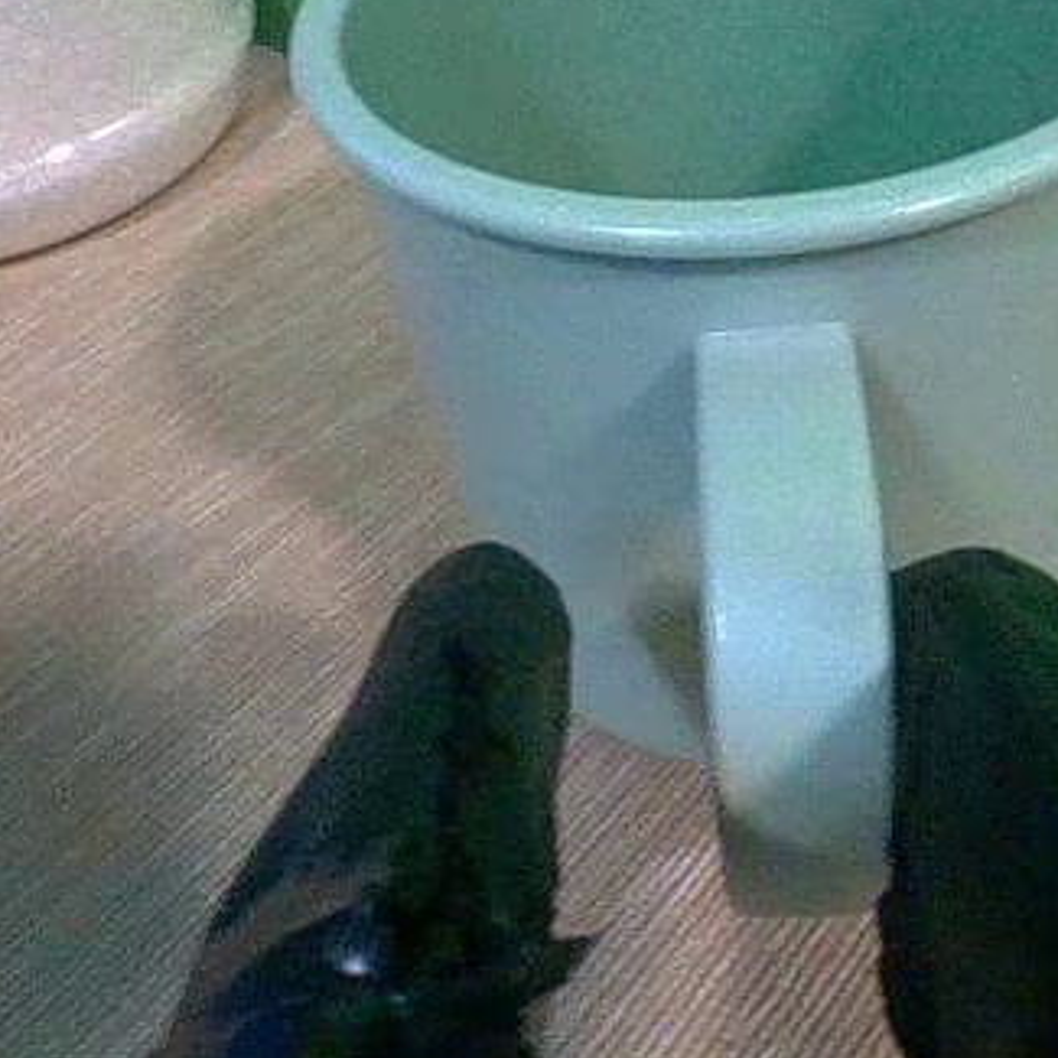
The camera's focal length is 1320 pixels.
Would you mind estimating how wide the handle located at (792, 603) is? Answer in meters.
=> About 0.012 m.
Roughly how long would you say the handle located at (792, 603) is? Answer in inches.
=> My estimate is 1.8 in.
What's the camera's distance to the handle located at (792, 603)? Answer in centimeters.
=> I'd estimate 8.7 cm.
